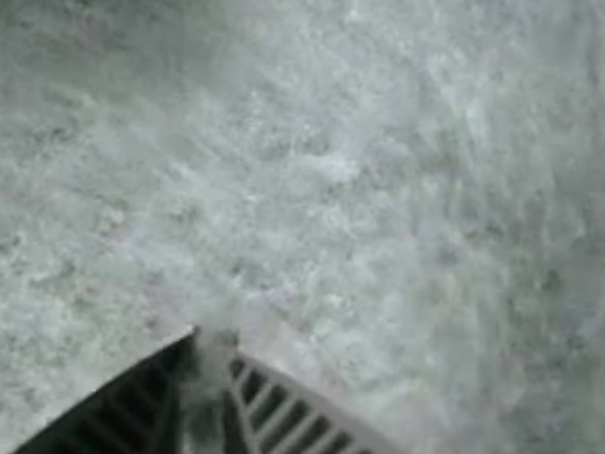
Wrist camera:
**distance camera the point at (69, 263)**
I'd say 0.168 m.

**How far is the point at (316, 230) from me, looking through this camera?**
Somewhere near 0.184 m.

**please estimate depth for the point at (339, 101)**
Roughly 0.185 m from the viewpoint.

**In terms of distance to the camera, which is greater: the point at (407, 138) or the point at (332, 442)?**
That's the point at (407, 138).

**Could you estimate how far the point at (395, 134) is from the camera?**
I'd estimate 0.189 m.

**Report the depth value at the point at (499, 211).**
Roughly 0.197 m from the viewpoint.

